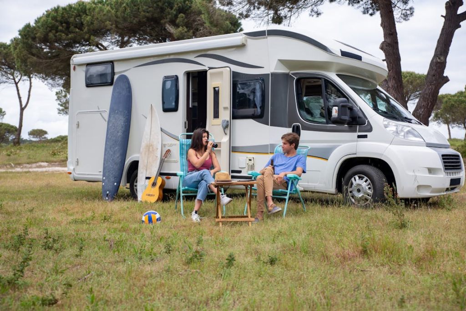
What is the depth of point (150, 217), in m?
5.902
